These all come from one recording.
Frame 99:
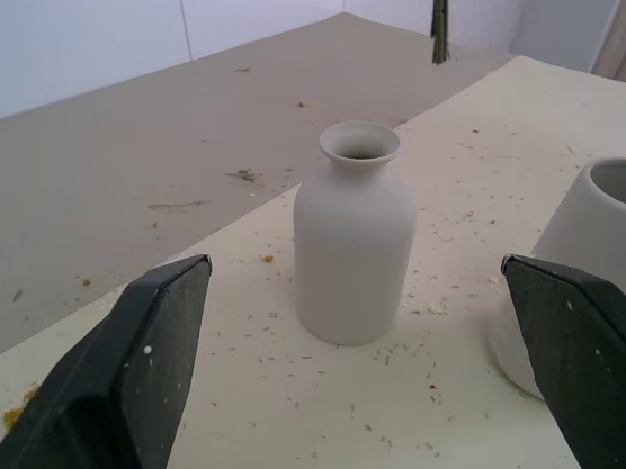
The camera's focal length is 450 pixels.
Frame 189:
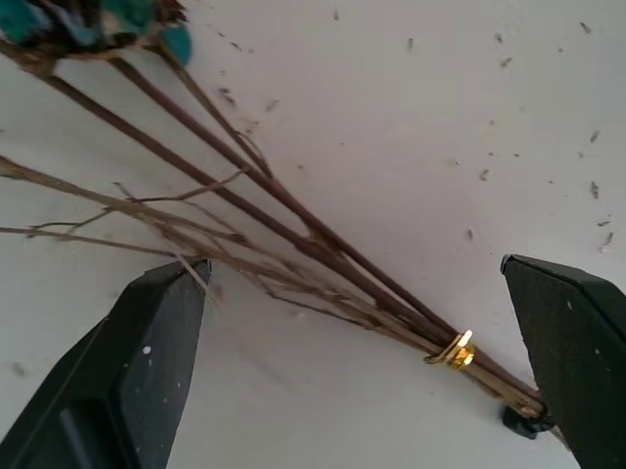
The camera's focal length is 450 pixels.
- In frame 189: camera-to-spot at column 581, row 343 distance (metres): 0.07
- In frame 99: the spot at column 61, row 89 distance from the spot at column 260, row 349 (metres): 0.51
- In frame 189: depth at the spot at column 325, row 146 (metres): 0.12
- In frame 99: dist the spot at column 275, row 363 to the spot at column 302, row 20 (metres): 0.76
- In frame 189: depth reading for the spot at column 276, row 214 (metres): 0.11
